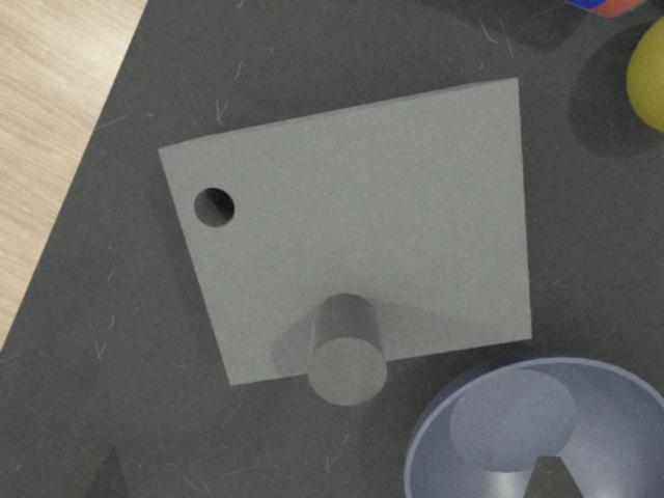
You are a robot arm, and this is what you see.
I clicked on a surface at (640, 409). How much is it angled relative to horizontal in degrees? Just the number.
58
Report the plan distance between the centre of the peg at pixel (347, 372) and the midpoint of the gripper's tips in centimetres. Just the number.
1.7
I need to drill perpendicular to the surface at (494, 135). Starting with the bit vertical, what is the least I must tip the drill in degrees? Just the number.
0
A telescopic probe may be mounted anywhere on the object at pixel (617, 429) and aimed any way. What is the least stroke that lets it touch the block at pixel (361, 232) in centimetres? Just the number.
2.2
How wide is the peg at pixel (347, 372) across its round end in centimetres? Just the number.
3.2
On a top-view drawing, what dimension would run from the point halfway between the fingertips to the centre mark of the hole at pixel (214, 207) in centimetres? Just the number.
6.9
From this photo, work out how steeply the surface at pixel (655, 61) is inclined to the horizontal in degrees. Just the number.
77
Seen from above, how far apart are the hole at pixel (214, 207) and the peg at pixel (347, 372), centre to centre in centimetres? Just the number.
8.5
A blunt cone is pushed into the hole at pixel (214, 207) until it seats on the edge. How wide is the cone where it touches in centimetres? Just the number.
1.9
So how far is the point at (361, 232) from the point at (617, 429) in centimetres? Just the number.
23.3
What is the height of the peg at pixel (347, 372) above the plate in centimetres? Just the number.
4.3
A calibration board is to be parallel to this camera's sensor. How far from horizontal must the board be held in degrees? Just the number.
19
